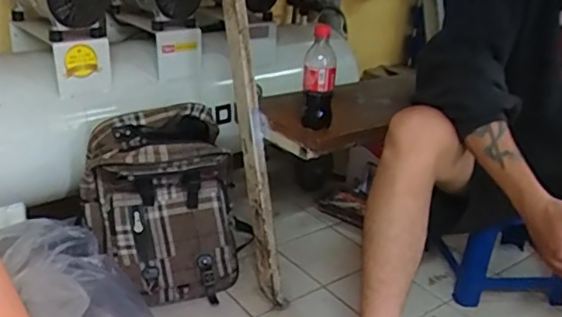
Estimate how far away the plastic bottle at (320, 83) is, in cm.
104.5
